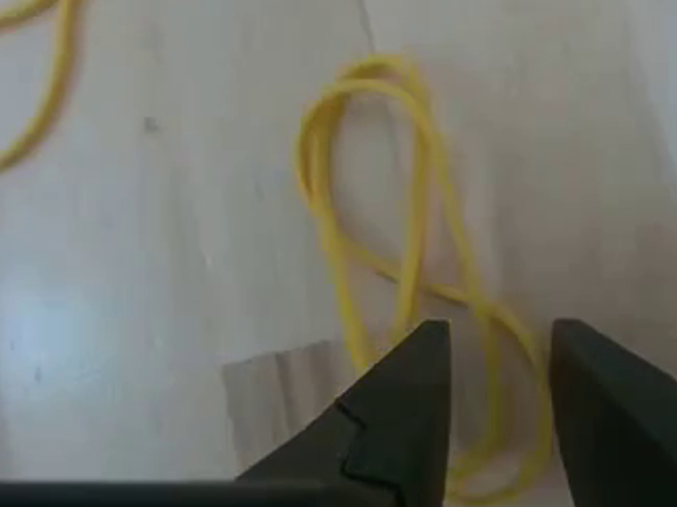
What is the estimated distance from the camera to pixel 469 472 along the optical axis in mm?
114

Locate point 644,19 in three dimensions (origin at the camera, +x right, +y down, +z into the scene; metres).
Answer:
(0.050, -0.039, 0.105)

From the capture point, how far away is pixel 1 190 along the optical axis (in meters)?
0.16

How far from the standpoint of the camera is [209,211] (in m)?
0.14

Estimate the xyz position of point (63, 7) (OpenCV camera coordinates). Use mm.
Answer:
(-58, -53, 154)

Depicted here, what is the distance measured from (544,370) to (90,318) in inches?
3.64

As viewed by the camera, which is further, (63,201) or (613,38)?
(63,201)

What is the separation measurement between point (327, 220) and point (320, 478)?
7.1 centimetres

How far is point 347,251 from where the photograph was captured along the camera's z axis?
12.5cm

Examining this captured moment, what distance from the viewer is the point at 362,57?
12.5cm

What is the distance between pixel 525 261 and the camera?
112mm

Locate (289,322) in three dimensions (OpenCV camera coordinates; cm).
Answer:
(-0.8, 1.3, 12.9)

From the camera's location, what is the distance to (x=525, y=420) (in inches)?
4.37

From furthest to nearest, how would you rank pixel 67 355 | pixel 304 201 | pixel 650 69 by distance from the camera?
pixel 67 355
pixel 304 201
pixel 650 69

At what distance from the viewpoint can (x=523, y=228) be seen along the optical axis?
0.11 metres

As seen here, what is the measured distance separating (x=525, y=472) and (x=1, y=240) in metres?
0.12

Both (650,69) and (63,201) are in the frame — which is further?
(63,201)

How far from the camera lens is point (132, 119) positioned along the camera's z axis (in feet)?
0.48

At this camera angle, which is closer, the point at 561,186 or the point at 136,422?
the point at 561,186

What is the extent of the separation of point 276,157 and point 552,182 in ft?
0.17

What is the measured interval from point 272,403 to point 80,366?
0.04 meters

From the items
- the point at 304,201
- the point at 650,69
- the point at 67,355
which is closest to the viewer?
the point at 650,69

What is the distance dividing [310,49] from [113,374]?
0.08 meters
